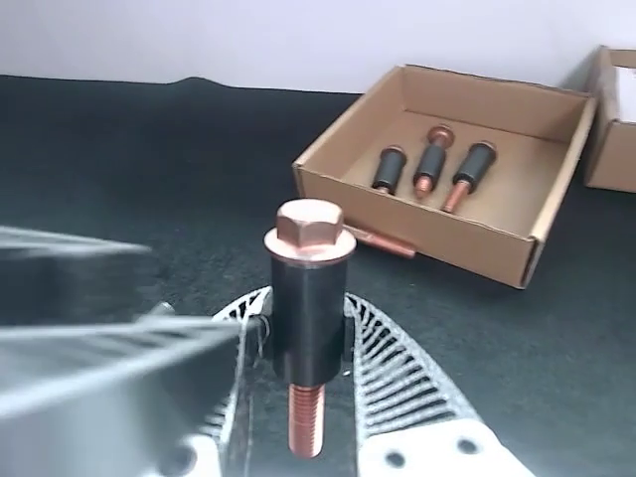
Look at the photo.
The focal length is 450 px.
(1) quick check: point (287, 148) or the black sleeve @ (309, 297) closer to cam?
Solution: The black sleeve @ (309, 297)
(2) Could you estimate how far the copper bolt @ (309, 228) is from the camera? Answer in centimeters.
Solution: About 9.8 centimeters
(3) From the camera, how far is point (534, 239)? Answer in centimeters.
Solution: About 23.5 centimeters
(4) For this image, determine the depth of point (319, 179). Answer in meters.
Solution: About 0.304 meters
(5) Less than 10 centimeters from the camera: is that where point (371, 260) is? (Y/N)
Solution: N
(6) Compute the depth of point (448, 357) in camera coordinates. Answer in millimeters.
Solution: About 243 millimeters
